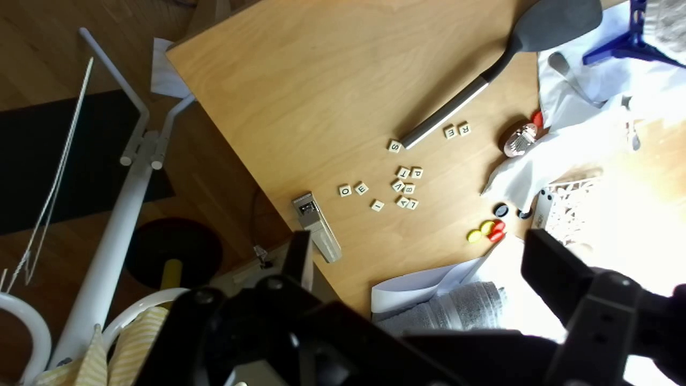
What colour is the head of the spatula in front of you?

The spatula's head is dark grey.

Find the depth of the spot at pixel (624, 47). Give it in millimetres. Answer in a sentence.

It's roughly 611 mm from the lens.

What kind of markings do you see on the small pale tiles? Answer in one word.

Letters

Looking at this photo, what's the depth of the spot at (462, 188), in millimetres? Answer in a sentence.

The camera is 717 mm from the spot at (462, 188).

I want to know how far the spot at (192, 113) is from the camera. Give it in millimetres. Tell me briefly.

1181 mm.

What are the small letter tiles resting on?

The wooden table

How far is the spot at pixel (624, 47) located from the spot at (192, 113), in millimetres? Tell me briefly.

Roughly 1057 mm.

